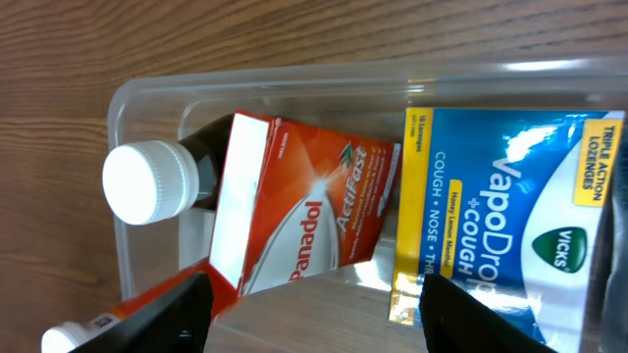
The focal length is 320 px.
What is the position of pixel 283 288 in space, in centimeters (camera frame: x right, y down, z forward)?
(-2.0, 8.2, 23.1)

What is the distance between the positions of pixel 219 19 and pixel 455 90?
16.4cm

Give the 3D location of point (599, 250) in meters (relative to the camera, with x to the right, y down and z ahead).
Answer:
(0.139, 0.037, 0.153)

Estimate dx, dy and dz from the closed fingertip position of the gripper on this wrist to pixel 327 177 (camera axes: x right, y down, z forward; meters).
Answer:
(0.007, -0.034, 0.039)

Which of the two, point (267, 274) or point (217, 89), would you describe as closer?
point (267, 274)

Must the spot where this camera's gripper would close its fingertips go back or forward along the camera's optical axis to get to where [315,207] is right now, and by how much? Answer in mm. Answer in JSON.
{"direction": "forward", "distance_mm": 38}

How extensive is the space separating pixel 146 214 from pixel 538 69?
7.29 inches

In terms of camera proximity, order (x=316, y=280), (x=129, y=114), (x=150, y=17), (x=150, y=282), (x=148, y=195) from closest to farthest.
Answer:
(x=148, y=195)
(x=129, y=114)
(x=316, y=280)
(x=150, y=17)
(x=150, y=282)

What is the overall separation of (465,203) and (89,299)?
375 mm

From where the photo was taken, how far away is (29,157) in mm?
339

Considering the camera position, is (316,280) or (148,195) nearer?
(148,195)

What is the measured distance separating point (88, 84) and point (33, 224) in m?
0.188

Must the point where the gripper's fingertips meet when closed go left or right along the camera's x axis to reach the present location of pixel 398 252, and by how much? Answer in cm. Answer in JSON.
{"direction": "right", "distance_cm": 4.4}

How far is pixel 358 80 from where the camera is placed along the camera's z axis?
0.189 meters

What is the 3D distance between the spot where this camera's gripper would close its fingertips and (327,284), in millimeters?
128

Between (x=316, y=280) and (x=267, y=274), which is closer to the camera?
(x=267, y=274)

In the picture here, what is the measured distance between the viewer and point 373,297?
0.204m

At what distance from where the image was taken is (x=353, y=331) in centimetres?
21.3

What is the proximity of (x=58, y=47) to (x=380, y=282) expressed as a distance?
1.149 feet

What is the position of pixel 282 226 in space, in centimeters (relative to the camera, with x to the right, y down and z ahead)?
(-1.1, 2.0, 12.3)

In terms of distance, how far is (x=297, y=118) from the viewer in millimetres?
208

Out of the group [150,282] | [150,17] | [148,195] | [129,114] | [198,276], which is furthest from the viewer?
[150,282]

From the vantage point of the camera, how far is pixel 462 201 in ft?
0.471

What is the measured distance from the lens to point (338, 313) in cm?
21.6

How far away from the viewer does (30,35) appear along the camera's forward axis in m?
0.309

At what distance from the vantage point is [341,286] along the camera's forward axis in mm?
212

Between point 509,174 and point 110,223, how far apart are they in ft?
1.061
